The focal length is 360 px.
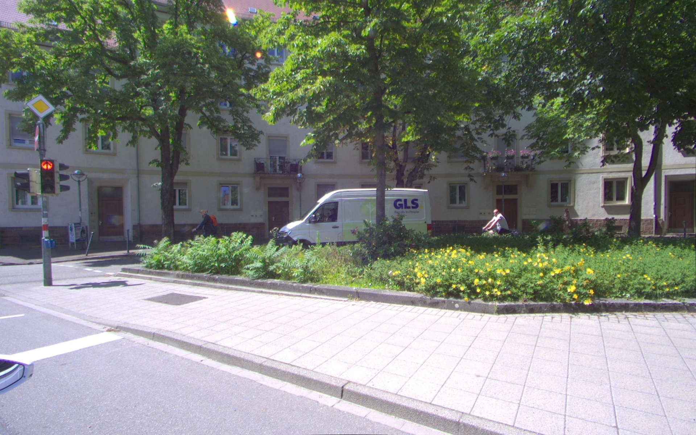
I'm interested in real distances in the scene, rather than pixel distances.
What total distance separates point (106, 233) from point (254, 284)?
17.9 metres

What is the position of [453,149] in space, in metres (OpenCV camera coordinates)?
(2.76, -1.89, 9.34)

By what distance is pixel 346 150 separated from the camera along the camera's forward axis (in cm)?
2408

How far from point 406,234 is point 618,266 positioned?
3918 millimetres

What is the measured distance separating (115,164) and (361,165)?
14.6m

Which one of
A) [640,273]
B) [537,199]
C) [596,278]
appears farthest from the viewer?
[537,199]

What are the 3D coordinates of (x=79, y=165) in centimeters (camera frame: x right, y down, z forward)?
(-1449, -307, 1920)

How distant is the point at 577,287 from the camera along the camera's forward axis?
4.84 meters

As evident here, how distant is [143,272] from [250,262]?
312cm

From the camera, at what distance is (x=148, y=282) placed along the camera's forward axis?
346 inches

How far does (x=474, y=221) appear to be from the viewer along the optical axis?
2401 centimetres

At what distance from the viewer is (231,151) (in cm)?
2270

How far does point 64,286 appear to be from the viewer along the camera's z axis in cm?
849

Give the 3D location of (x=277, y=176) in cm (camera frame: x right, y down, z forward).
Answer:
(-450, -290, 2256)

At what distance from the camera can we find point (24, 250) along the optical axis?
1665 cm

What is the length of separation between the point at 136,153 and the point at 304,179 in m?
9.89

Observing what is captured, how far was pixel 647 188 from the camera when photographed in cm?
2123

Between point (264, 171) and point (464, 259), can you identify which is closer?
point (464, 259)

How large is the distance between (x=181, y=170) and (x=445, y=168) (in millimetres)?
16903

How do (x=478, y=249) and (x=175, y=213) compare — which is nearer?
(x=478, y=249)

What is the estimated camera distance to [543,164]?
23074 millimetres

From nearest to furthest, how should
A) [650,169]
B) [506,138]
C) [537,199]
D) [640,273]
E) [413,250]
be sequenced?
[640,273]
[413,250]
[506,138]
[650,169]
[537,199]

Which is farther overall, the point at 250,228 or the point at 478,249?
the point at 250,228
